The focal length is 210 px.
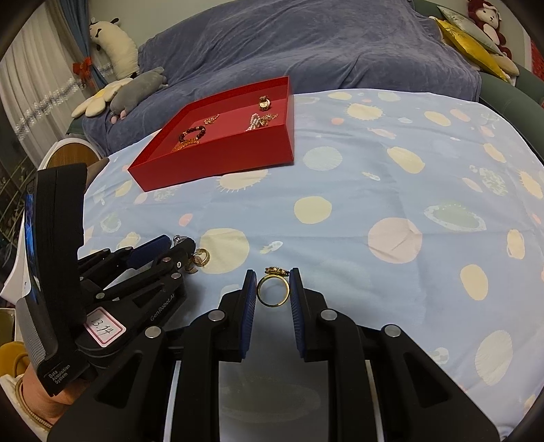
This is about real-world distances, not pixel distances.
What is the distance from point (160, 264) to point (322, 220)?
138mm

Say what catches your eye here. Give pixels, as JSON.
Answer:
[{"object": "gold ring", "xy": [273, 289]}]

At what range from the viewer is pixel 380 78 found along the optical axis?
24.19 inches

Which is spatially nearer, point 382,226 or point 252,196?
point 382,226

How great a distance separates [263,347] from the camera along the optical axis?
12.6cm

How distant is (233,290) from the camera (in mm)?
159

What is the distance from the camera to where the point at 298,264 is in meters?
0.160

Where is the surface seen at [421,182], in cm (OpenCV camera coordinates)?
(15.6, -4.0, 17.8)

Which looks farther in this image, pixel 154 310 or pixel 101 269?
pixel 101 269

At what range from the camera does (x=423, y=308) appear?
4.36 inches

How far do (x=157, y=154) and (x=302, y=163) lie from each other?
0.842ft

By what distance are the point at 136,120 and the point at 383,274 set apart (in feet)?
4.007

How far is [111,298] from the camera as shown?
0.311 feet

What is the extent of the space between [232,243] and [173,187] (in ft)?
0.489

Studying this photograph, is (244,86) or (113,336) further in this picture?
(244,86)

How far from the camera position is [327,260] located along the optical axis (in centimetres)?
15.7

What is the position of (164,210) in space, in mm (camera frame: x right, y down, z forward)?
(-138, -14, 247)

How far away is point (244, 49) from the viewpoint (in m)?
0.885
